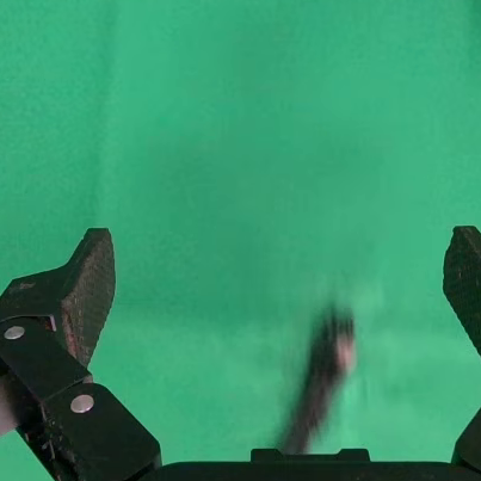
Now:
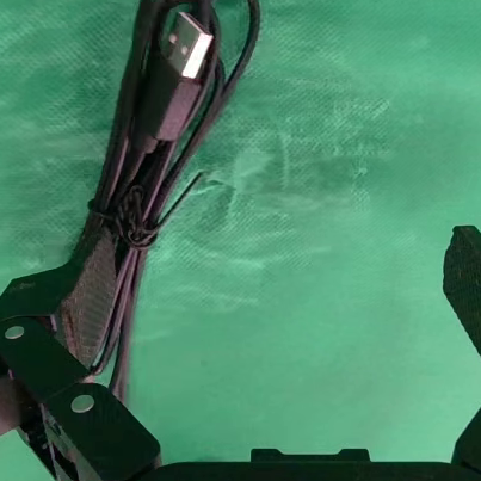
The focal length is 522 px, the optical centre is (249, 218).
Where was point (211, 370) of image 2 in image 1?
out of view
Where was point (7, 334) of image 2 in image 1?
on the gripper
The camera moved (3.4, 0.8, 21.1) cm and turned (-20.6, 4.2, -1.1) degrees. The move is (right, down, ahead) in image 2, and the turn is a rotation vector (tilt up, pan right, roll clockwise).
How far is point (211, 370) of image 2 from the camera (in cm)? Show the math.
Match in image 1: out of view, so can't triangulate
Estimated depth ~ 19.5 cm
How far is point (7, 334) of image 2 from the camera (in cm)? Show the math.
Match in image 1: it moves with the camera, so can't triangulate
Estimated depth ~ 10.0 cm
